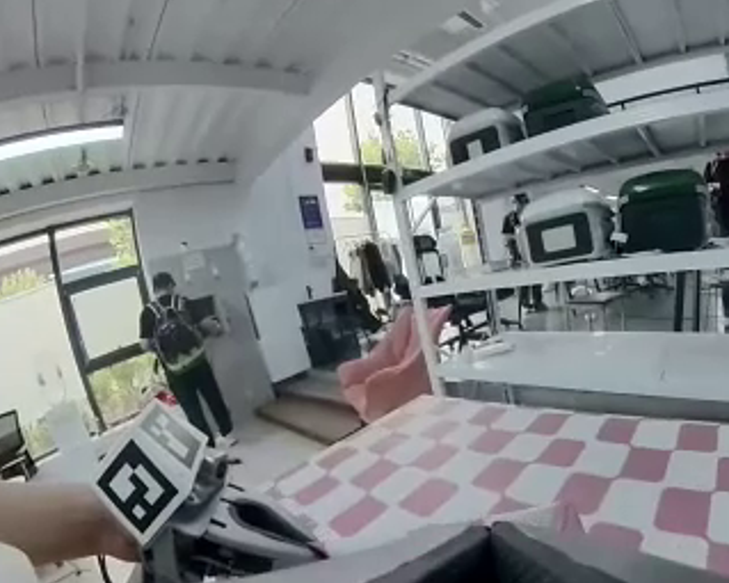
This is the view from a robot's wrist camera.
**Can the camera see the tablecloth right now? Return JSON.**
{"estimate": true}

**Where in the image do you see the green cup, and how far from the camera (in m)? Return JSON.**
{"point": null, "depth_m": null}

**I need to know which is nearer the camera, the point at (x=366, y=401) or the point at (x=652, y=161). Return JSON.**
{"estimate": "point at (x=652, y=161)"}

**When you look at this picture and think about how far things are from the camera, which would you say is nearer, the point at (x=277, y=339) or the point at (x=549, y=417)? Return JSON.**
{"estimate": "point at (x=549, y=417)"}

